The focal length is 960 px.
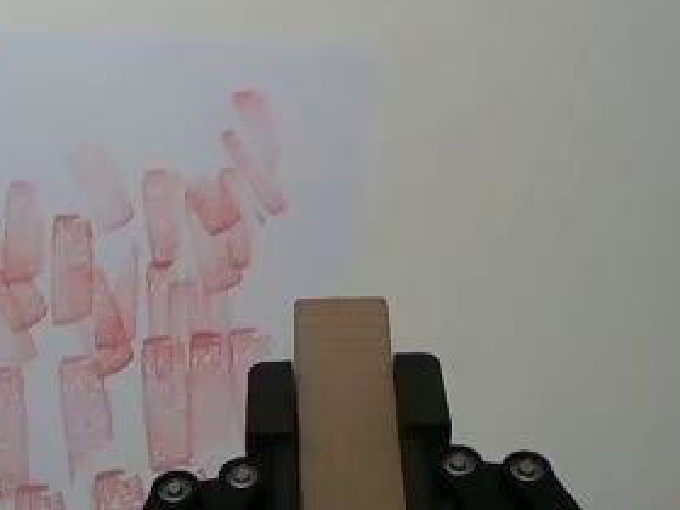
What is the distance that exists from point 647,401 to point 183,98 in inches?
7.11

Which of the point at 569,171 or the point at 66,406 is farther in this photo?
the point at 569,171

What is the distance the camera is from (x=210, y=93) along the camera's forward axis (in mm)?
335

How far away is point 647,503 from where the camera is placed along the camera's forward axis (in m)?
0.251

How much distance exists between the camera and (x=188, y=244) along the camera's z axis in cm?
29.8

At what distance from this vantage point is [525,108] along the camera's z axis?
0.324 metres

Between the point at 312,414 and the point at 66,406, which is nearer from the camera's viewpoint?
the point at 312,414

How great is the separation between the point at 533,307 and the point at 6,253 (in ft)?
0.531

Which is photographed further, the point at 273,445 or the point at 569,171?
the point at 569,171

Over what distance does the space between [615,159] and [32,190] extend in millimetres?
190

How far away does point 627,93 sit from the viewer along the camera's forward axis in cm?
32.6

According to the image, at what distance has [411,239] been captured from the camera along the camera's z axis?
0.974ft

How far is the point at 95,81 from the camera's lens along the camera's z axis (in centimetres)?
34.0

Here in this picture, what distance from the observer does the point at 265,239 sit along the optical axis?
298 mm

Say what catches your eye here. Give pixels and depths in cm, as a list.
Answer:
- stamp [341,440]: 16.3 cm

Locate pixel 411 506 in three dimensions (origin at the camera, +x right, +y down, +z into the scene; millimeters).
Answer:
(11, 39, 155)

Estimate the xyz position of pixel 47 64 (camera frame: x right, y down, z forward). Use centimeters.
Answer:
(-10.8, -7.1, 34.6)

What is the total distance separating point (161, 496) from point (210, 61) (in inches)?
8.69
